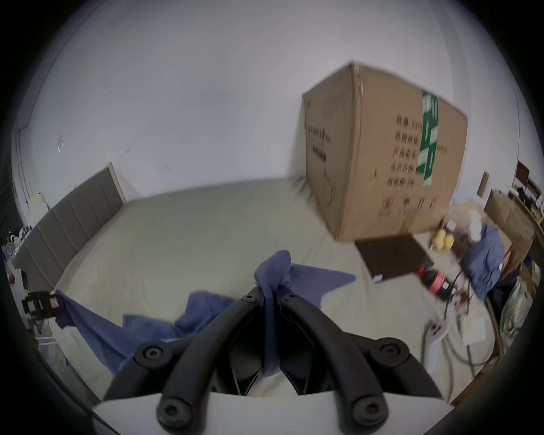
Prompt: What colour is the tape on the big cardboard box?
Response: Green and white

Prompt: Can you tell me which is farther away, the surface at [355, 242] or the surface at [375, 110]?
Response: Probably the surface at [355, 242].

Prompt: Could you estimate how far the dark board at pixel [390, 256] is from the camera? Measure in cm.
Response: 40.8 centimetres.

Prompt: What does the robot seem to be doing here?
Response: Handling a piece of blue cloth

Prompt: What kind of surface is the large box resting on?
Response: A wide, pale, flat surface

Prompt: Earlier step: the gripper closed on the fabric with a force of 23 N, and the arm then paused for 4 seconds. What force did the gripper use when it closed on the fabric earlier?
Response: The gripper closed on the fabric with a force of 23 N.

